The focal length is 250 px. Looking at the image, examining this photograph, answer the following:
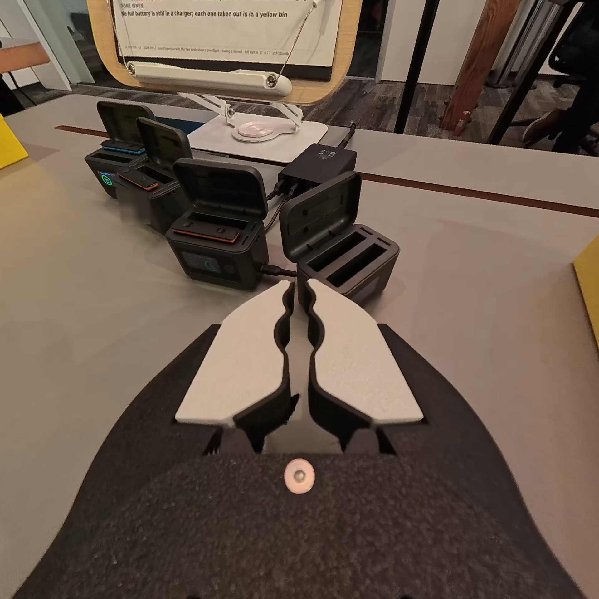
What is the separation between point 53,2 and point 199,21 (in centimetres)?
457.1

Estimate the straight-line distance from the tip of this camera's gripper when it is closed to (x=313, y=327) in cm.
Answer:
4.6

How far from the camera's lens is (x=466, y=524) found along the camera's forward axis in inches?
1.70

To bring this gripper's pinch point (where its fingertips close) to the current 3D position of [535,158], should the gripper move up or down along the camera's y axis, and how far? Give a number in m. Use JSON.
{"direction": "up", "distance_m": 0.206}

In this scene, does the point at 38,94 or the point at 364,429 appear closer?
the point at 364,429

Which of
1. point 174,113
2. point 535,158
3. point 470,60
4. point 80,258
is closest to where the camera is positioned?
point 80,258

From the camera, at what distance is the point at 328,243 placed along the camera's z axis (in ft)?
0.65

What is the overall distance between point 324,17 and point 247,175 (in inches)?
8.09

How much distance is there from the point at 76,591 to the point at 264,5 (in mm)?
413

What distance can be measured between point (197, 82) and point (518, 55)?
4385mm

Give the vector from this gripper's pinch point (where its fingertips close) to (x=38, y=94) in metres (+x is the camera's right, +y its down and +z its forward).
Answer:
(-2.921, -2.277, 2.665)

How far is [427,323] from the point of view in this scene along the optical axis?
210mm

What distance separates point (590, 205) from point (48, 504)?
57.0 cm

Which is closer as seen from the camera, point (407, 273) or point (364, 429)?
point (364, 429)

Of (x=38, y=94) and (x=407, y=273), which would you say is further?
(x=38, y=94)

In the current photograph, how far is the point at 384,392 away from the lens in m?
0.07

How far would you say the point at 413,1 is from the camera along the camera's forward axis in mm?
2551

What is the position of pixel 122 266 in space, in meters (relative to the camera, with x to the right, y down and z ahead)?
(-0.181, -0.033, 0.256)

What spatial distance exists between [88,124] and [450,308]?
2.309 feet

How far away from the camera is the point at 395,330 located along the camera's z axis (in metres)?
0.21

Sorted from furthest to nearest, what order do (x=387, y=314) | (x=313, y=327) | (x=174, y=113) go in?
(x=174, y=113) > (x=387, y=314) > (x=313, y=327)

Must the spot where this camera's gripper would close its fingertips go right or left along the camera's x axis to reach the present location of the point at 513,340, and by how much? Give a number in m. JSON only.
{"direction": "right", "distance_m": 0.169}

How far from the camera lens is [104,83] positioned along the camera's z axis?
10.065ft

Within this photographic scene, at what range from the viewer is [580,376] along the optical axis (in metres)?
0.18

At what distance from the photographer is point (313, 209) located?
184 mm

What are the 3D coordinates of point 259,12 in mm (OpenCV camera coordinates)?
(-42, -302, 264)

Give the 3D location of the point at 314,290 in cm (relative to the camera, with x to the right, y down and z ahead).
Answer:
(0.7, -0.4, 11.6)
